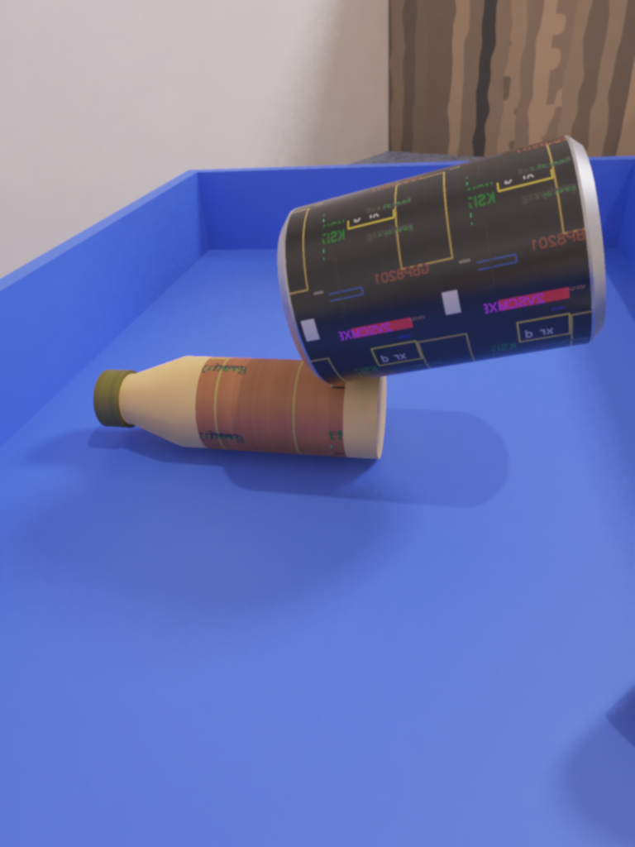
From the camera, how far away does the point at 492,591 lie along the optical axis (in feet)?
0.730

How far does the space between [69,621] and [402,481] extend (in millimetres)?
149

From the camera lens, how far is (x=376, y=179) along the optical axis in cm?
53.1

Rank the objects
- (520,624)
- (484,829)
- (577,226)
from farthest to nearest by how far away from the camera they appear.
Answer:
1. (520,624)
2. (577,226)
3. (484,829)

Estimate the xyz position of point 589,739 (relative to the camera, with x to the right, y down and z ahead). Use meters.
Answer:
(0.079, 0.092, 0.176)

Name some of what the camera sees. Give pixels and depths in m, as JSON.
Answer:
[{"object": "can", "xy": [447, 266], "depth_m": 0.202}]

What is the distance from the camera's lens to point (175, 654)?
8.22 inches

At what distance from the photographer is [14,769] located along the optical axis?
17.9cm

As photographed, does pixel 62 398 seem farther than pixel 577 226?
Yes

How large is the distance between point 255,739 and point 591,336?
0.173 meters

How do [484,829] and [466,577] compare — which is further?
[466,577]

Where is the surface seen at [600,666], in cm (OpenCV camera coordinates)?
(9.1, 7.8, 19.5)

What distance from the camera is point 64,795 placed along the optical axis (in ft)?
0.564

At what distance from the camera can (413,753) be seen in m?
0.176

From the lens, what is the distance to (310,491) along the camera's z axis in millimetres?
277

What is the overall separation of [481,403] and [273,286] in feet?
0.771

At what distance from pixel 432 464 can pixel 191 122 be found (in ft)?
1.871

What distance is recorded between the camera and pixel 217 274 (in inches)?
21.05
